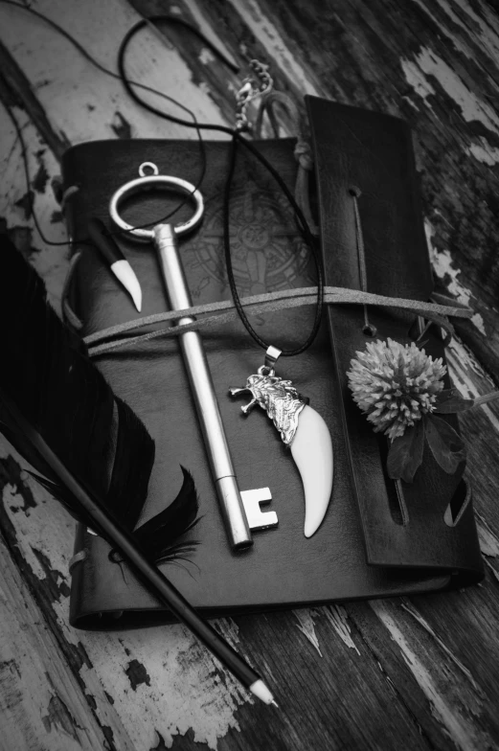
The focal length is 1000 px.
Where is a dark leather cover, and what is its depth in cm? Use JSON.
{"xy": [232, 355], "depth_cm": 35.7}
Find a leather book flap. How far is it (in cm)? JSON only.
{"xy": [390, 273], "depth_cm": 36.6}
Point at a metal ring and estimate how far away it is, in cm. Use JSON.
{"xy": [148, 186], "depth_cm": 38.3}
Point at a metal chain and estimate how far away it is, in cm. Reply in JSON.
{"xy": [252, 92], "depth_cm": 44.3}
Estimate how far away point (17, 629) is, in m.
0.344
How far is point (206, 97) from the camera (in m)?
0.446
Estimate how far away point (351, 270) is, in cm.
36.2
